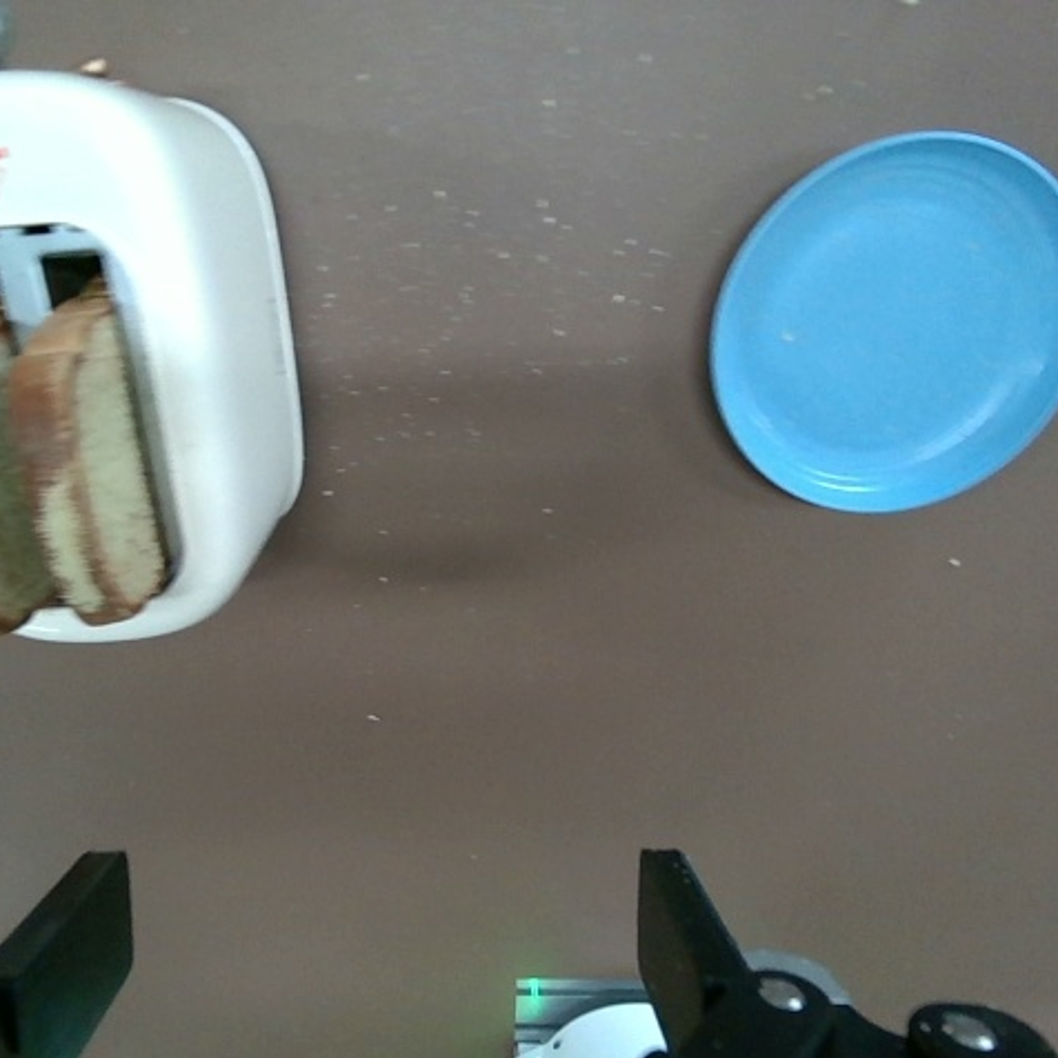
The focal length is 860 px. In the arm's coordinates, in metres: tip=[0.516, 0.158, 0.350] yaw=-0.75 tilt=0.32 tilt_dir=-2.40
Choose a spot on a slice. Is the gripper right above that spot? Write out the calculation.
Slice: at (72, 398)
Where the gripper would land: (438, 405)
Gap right in the picture ≈ -0.107 m
Gap up in the picture ≈ 0.060 m
Picture right, in the arm's axes = (cos(yaw), sin(yaw)) = (cos(-0.75), sin(-0.75)) = (0.732, -0.682)
Picture up, in the arm's axes = (-sin(yaw), cos(yaw)) = (0.682, 0.732)
Move = gap right × picture right + gap up × picture up = -0.107 × (0.732, -0.682) + 0.060 × (0.682, 0.732) = (-0.037, 0.117) m
Target = tip + move = (0.516, 0.158) + (-0.037, 0.117) = (0.479, 0.275) m
Length of the move = √((-0.037)² + 0.117²) = 0.123 m
Lined up (within 0.02 m)? 0.123 ≥ 0.02, so no
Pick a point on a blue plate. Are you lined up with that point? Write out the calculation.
Blue plate: at (907, 305)
Where the gripper would land: (438, 405)
Gap right in the picture ≈ 0.255 m
Gap up in the picture ≈ 0.053 m
Picture right, in the arm's axes = (cos(yaw), sin(yaw)) = (cos(-0.75), sin(-0.75)) = (0.732, -0.682)
Picture up, in the arm's axes = (-sin(yaw), cos(yaw)) = (0.682, 0.732)
Move = gap right × picture right + gap up × picture up = 0.255 × (0.732, -0.682) + 0.053 × (0.682, 0.732) = (0.223, -0.135) m
Target = tip + move = (0.516, 0.158) + (0.223, -0.135) = (0.739, 0.023) m
Length of the move = √(0.223² + (-0.135)²) = 0.261 m
Lined up (within 0.02 m)? 0.261 ≥ 0.02, so no
